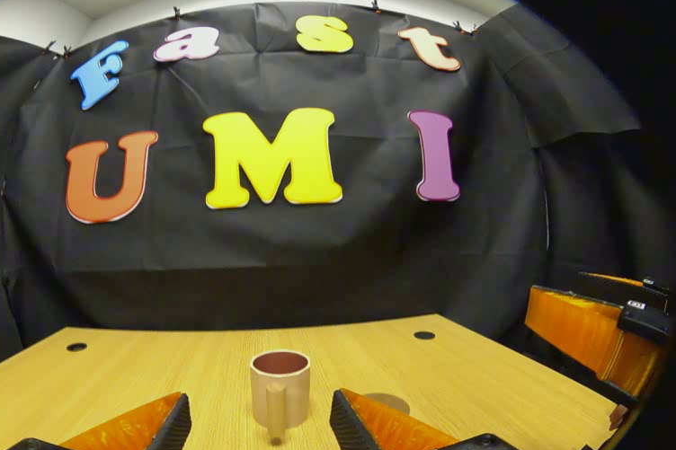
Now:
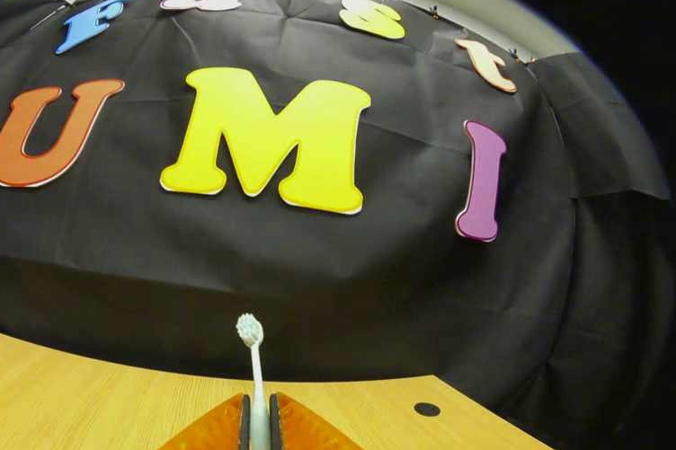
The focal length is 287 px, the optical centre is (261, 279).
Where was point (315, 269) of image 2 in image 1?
[320, 243]
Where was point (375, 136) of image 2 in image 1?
[342, 142]
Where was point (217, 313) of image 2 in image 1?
[260, 282]
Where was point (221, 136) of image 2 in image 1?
[239, 165]
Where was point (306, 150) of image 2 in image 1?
[296, 165]
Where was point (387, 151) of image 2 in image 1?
[354, 151]
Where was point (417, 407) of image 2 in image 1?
[419, 335]
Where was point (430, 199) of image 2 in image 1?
[392, 179]
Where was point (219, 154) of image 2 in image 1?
[240, 178]
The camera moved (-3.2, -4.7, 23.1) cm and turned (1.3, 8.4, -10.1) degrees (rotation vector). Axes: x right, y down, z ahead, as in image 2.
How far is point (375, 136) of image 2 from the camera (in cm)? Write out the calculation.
Same point in image 1: (342, 142)
Lens distortion: too large to triangulate
Depth by eye: about 44.1 cm
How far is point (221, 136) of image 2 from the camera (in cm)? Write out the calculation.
Same point in image 1: (239, 165)
Lens distortion: too large to triangulate
Depth by eye: about 41.1 cm
